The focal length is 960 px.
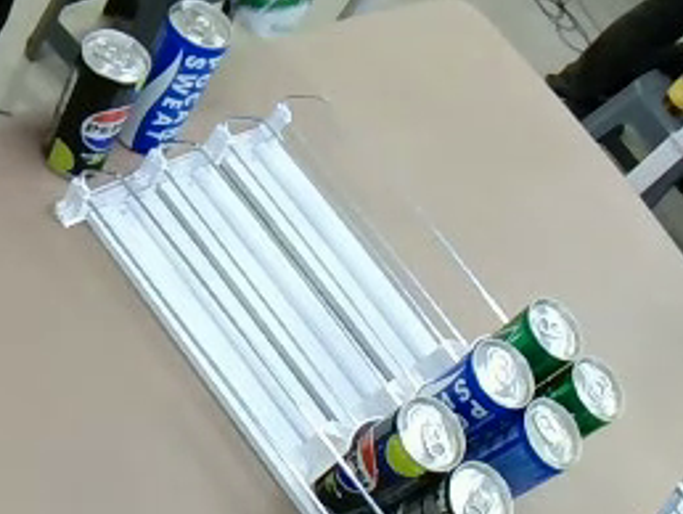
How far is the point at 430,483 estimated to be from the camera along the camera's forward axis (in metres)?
0.61

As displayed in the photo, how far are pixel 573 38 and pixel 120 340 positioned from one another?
2.92 m

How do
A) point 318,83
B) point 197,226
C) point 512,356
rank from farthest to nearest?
1. point 318,83
2. point 197,226
3. point 512,356

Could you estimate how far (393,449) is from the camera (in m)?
0.59

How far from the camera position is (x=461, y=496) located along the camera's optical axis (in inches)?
23.28

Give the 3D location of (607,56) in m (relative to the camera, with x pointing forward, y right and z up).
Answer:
(2.682, 0.775, 0.586)

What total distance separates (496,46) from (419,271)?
0.44m

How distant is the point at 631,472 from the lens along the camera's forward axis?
2.902ft

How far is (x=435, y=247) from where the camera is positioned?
90.1cm

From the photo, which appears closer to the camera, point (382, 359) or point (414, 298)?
point (382, 359)

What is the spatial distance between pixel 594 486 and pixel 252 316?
358 millimetres

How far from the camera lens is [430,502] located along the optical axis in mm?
596

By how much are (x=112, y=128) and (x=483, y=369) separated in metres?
0.32

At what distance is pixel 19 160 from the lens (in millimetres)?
708

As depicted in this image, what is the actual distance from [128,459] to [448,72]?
0.64 metres

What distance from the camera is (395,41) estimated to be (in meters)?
1.06

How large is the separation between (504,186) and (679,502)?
1.488 ft

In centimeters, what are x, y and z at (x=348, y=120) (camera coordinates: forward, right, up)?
(93.6, 0.9, 13.3)

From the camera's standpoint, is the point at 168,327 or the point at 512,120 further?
the point at 512,120

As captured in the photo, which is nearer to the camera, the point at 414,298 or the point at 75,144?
the point at 75,144

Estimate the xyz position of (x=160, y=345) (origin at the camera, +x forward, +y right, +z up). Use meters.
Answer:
(0.682, -0.130, -0.063)

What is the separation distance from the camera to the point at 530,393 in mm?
642

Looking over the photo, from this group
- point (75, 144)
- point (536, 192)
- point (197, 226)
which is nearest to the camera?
point (75, 144)
